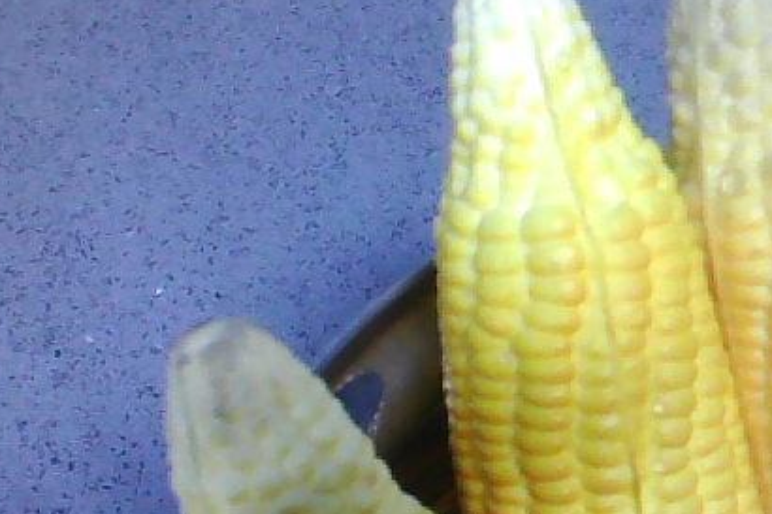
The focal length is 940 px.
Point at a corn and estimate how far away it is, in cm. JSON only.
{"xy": [597, 439], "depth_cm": 13.6}
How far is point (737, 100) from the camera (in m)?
0.142
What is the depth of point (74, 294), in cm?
31.9
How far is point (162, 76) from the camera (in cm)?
35.9
